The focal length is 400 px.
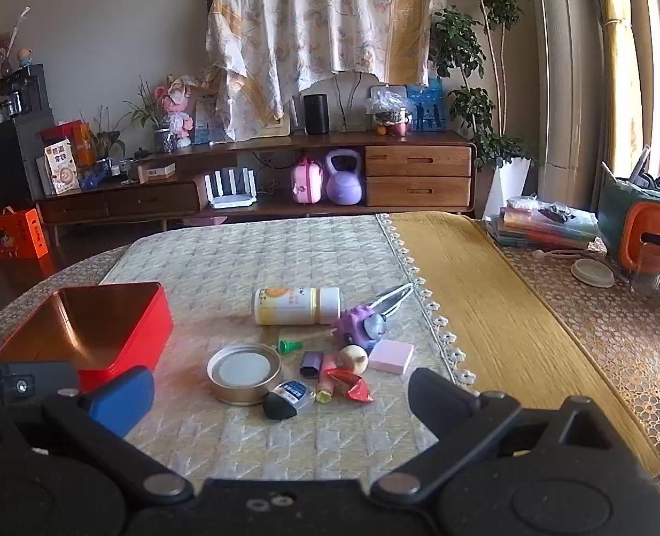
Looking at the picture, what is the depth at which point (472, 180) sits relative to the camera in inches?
69.13

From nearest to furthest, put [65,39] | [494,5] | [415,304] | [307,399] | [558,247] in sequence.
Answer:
[307,399] → [415,304] → [558,247] → [494,5] → [65,39]

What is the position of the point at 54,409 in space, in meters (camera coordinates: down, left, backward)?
(0.031, 0.059, -0.068)

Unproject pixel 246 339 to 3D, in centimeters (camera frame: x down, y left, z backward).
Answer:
(8.6, 10.0, -46.5)

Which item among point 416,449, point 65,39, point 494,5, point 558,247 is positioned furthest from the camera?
point 65,39

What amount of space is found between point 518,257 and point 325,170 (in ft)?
4.50

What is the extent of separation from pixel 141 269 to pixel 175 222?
5.301 feet

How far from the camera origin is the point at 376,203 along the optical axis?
1.85 m

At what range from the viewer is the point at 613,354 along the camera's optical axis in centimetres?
39.4

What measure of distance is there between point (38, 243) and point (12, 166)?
54.9cm

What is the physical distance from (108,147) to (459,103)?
2.03m

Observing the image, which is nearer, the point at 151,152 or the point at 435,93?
the point at 435,93

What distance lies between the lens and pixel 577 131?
59.17 inches

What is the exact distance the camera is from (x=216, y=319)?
50.6 cm

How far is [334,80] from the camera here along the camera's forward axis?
192.6cm

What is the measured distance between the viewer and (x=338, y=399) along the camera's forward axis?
1.222 ft

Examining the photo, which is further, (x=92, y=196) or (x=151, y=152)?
(x=151, y=152)

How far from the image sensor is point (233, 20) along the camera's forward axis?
1.68m

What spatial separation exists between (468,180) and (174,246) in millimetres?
1457

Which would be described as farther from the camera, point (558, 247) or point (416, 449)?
point (558, 247)

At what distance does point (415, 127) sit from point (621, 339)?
1.74m

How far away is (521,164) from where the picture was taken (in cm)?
172.5

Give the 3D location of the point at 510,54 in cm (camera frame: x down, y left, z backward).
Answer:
(-102.7, -90.4, -159.7)
